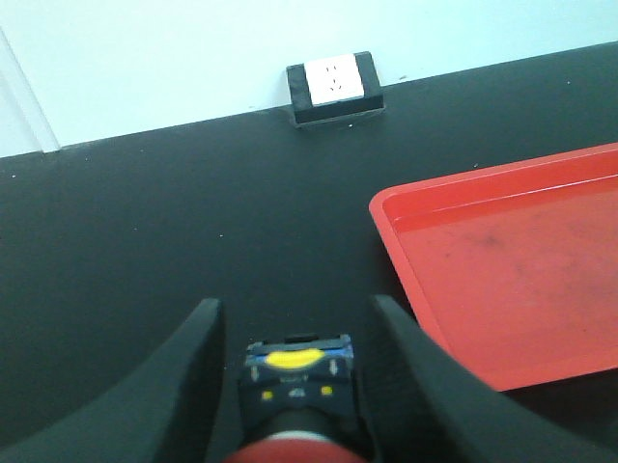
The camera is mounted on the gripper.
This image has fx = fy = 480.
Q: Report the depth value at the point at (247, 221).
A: I'd estimate 58.3 centimeters.
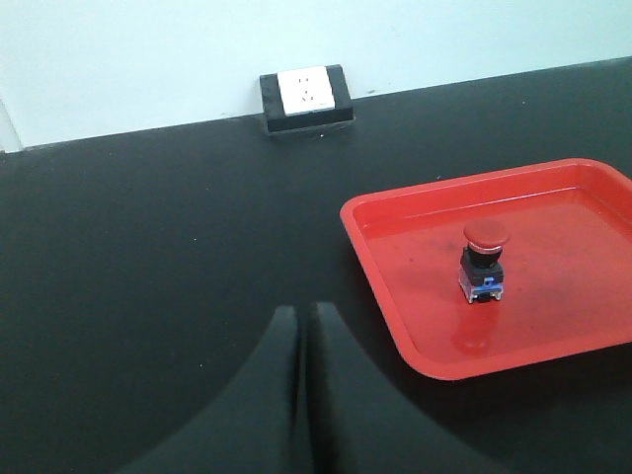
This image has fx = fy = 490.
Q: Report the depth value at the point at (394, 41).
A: I'd estimate 84.8 centimeters.
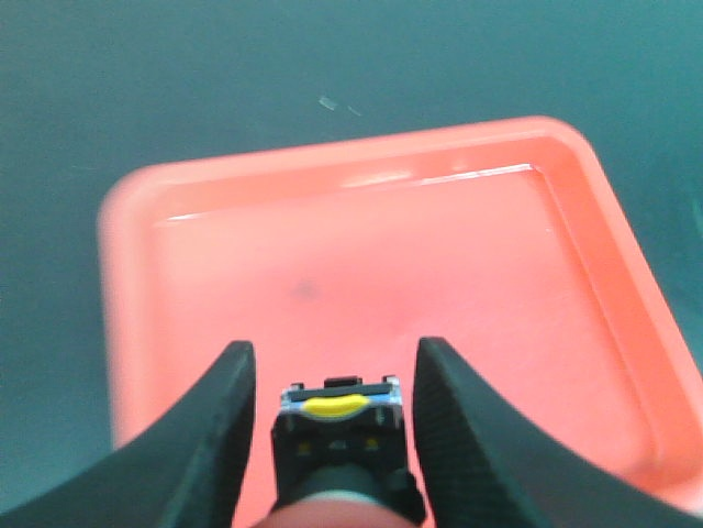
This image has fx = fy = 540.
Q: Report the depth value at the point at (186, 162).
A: I'd estimate 36.8 centimeters.
